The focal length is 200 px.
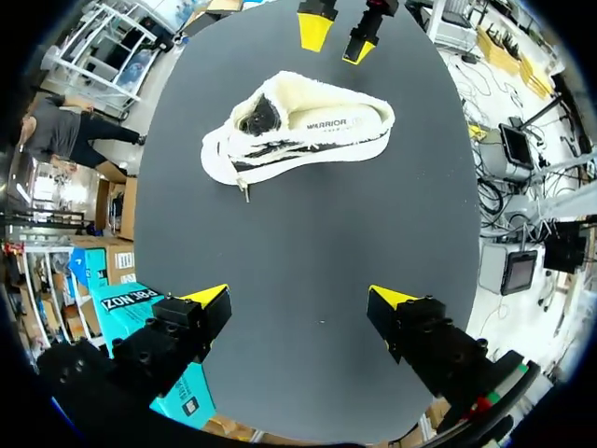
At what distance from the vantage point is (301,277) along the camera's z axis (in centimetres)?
25.4

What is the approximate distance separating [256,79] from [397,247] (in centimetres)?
35.9

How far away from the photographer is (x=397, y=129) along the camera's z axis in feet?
0.750

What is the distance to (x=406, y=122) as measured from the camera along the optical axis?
0.226 m

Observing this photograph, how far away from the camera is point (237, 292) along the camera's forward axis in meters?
0.277

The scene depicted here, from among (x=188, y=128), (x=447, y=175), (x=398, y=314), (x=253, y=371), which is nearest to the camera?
(x=398, y=314)

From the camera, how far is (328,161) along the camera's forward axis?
24.4 centimetres

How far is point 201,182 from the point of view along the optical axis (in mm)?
304

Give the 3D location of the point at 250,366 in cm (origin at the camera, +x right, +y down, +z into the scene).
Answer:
(-8.7, 25.8, 26.8)

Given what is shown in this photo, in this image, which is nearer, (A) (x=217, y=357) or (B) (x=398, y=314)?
(B) (x=398, y=314)

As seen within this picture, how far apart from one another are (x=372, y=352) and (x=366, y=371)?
40 mm

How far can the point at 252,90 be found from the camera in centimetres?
28.9

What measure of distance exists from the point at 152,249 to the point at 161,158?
20.1cm

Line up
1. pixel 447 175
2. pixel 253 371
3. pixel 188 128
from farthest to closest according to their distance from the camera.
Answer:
pixel 188 128 → pixel 253 371 → pixel 447 175

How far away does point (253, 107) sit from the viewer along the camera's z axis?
0.191 meters

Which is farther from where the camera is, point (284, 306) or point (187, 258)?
point (187, 258)

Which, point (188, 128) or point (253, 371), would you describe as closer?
point (253, 371)

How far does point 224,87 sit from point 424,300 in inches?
17.13

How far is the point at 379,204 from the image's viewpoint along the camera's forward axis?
23.3 centimetres

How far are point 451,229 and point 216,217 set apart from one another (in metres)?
0.344

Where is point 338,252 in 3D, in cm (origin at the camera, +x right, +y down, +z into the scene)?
(4.8, 4.2, 24.3)

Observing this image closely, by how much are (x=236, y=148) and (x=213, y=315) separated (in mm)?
173

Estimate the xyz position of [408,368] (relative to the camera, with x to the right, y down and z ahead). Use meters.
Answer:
(0.167, 0.231, 0.205)
